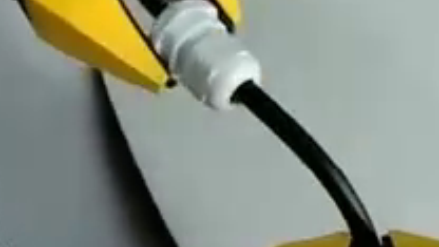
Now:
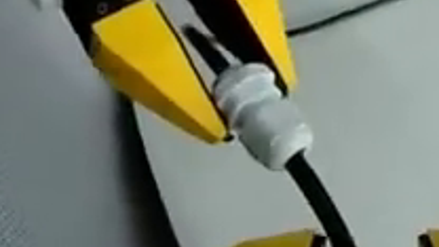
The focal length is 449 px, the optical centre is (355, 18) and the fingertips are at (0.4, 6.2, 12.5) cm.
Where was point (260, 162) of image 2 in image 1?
[204, 103]
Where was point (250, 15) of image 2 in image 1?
out of view
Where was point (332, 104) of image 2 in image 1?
[298, 54]
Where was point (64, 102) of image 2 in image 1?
[43, 105]
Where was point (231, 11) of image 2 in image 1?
out of view
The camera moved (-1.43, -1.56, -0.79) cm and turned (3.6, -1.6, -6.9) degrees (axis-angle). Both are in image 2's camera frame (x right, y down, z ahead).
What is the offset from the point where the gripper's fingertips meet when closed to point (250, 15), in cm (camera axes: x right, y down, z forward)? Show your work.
In image 1: out of view, so can't triangulate
Estimated depth ≈ 13.7 cm
Right of the camera = (x − centre x) × depth ÷ focal length = (250 − 355) × 13.7 ÷ 449 = -3.2 cm
Down from the camera = (y − centre y) × depth ÷ focal length = (15 − 18) × 13.7 ÷ 449 = -0.1 cm
From the fingertips = (right, down, depth) − fingertips = (-3.2, -0.1, 13.7) − (0.4, 6.2, 12.5) = (-3.6, -6.3, 1.2) cm
Would the fingertips close on that exact spot? no
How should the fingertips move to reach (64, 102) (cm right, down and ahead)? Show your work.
In image 1: (43, 105)
Lens distortion: too large to triangulate
Estimated depth ≈ 27.5 cm
Right of the camera ≈ -21.3 cm
Down from the camera ≈ 6.2 cm
From the fingertips = (right, down, depth) − fingertips = (-21.3, 6.2, 27.5) − (0.4, 6.2, 12.5) = (-21.7, 0.0, 15.0) cm
Would the fingertips close on that exact spot? no
